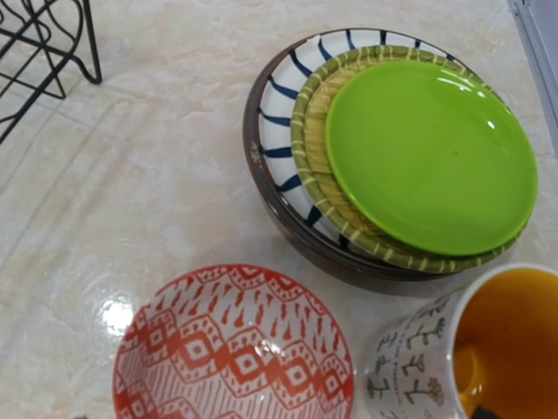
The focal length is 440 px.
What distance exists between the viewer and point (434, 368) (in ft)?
0.54

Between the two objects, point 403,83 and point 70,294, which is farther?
point 403,83

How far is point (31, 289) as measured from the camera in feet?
0.86

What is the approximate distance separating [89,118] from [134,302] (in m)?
0.15

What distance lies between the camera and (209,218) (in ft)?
0.97

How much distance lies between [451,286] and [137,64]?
29.5 cm

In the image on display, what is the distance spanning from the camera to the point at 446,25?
406 millimetres

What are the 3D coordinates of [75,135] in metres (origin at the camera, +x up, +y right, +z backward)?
(0.055, -0.148, -0.311)

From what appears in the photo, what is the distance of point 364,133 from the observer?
28.9 cm

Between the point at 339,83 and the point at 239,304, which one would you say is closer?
the point at 239,304

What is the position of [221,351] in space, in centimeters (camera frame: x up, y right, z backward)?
(-8.2, -3.1, -25.1)

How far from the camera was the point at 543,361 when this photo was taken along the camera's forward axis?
8.04 inches

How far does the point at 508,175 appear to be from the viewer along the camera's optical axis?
28.4 centimetres

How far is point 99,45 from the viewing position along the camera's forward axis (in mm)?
348

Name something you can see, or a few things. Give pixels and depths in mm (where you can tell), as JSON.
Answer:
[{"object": "orange-lined mug", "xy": [488, 349], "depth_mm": 252}, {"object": "rack", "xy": [85, 35]}, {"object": "red-patterned bowl", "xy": [231, 349], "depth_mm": 252}]

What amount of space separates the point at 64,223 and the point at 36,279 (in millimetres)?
42

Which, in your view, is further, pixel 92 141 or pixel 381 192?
pixel 92 141

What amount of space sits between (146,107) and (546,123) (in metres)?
0.35
